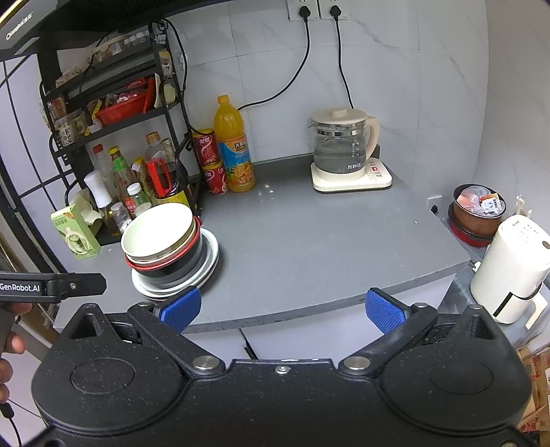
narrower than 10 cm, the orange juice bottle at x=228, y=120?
Yes
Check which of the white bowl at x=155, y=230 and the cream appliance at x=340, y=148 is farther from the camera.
The cream appliance
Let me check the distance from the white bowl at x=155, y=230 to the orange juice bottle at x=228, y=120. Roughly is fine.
34 cm
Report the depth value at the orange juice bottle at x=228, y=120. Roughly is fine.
62 cm
